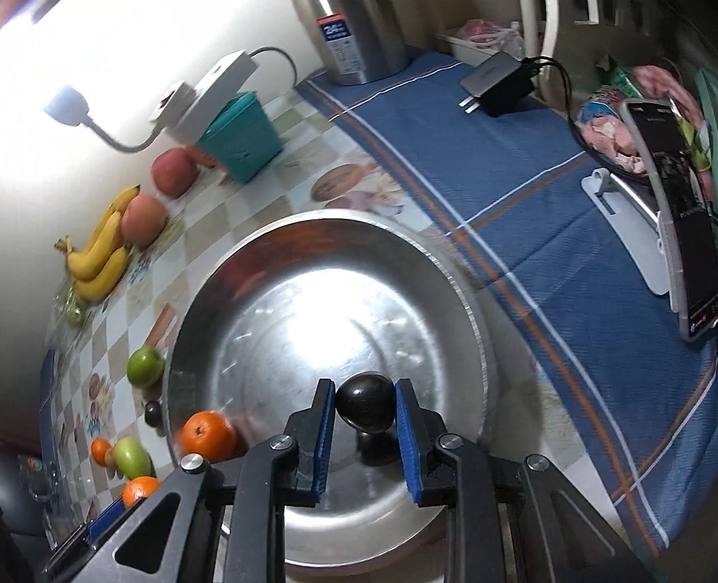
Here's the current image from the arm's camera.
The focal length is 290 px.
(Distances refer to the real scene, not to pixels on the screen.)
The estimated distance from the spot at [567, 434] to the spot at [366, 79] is 43.8 cm.
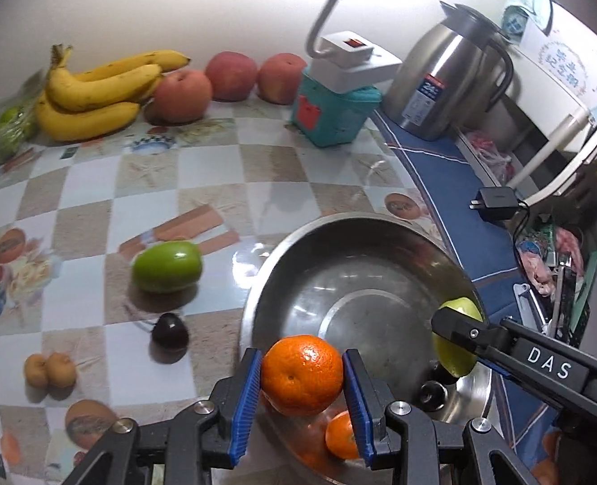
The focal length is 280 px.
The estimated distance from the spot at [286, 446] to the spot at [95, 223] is 23.8 cm.
